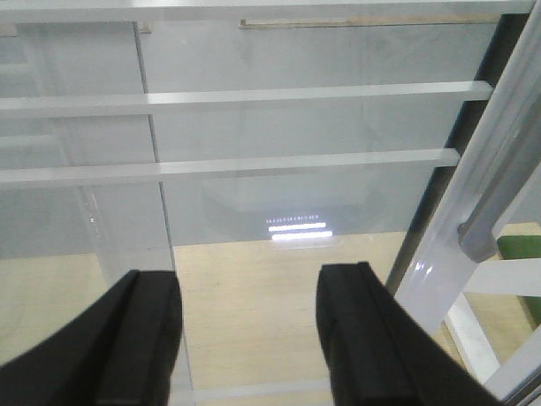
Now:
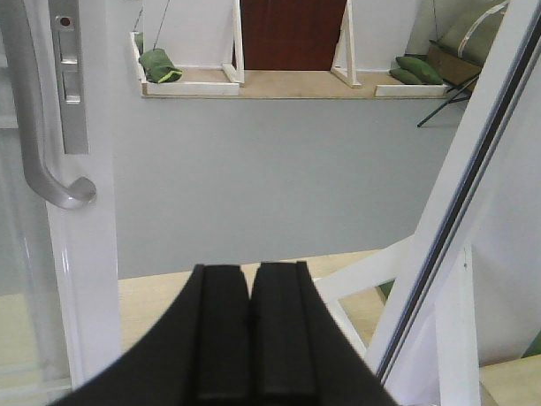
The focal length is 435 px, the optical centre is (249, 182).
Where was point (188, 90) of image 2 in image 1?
[290, 18]
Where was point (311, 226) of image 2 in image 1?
hidden
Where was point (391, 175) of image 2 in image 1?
hidden
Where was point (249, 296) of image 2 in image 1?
on the gripper
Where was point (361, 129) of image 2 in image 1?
hidden
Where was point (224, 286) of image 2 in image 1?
on the gripper
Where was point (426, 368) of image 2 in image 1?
out of view
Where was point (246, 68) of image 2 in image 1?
out of view
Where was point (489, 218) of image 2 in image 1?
out of view
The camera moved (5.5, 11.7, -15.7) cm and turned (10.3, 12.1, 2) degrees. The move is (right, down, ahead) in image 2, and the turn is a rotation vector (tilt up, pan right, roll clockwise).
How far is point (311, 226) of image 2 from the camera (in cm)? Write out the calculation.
Match in image 1: hidden, so can't triangulate
Estimated depth ~ 182.9 cm
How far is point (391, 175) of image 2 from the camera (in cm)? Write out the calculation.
Match in image 1: hidden, so can't triangulate
Estimated depth ~ 226.7 cm
